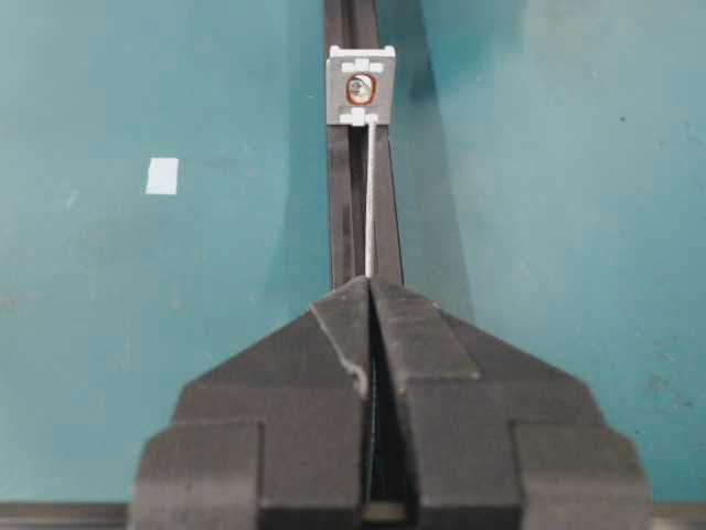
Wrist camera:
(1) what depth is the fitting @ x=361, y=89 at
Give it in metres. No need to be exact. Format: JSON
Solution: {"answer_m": 0.22}
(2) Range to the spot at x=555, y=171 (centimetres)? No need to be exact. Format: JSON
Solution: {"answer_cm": 27}
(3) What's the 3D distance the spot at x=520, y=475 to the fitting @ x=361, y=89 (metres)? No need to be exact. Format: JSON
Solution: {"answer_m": 0.16}
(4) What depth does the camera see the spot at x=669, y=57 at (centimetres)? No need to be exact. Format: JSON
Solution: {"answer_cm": 31}
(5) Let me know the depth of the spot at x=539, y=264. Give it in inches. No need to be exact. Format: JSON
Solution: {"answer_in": 10}
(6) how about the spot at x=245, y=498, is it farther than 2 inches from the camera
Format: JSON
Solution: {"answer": true}
